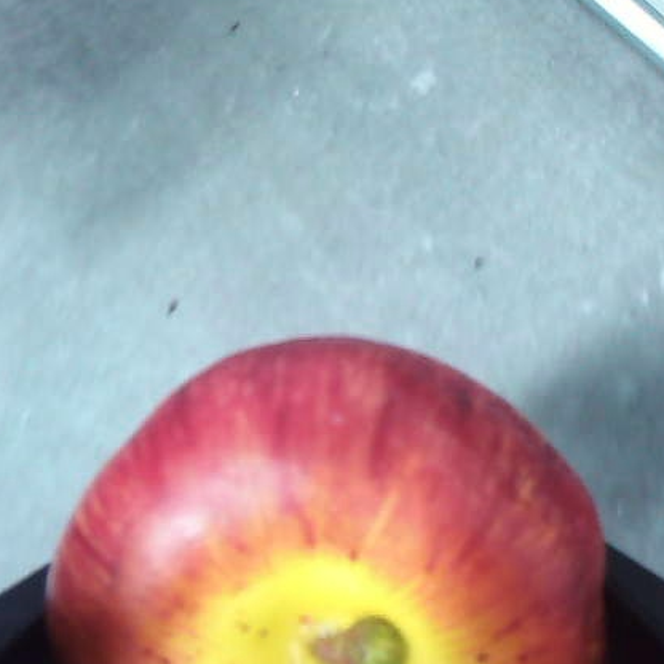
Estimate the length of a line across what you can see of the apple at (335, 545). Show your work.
True span ≈ 6.3 cm
Edge pixels: (61, 545), (602, 545)
Span in the image = 602 − 61 = 541 px
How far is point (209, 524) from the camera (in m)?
0.074
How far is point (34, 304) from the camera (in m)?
0.297
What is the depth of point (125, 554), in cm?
7.8
